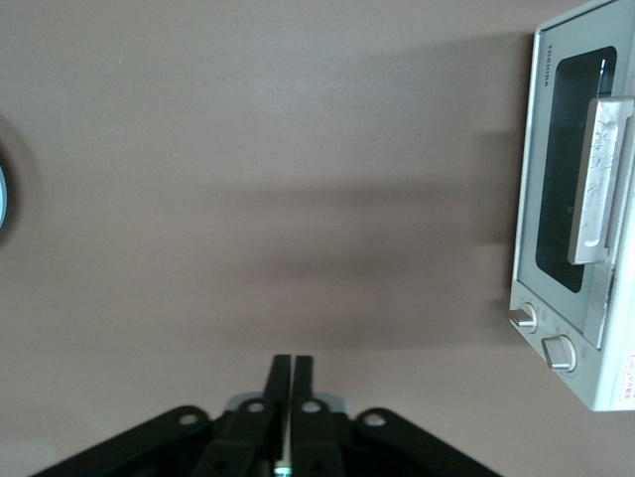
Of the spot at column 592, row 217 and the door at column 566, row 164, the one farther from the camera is the door at column 566, row 164.
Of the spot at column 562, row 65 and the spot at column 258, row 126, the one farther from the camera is the spot at column 258, row 126.
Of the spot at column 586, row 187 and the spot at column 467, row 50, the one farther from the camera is the spot at column 467, row 50.
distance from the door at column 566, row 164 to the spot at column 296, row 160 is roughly 299 mm
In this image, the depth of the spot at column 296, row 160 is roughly 485 mm.
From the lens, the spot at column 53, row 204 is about 501 mm away.
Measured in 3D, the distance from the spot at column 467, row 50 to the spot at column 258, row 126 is 265 mm.
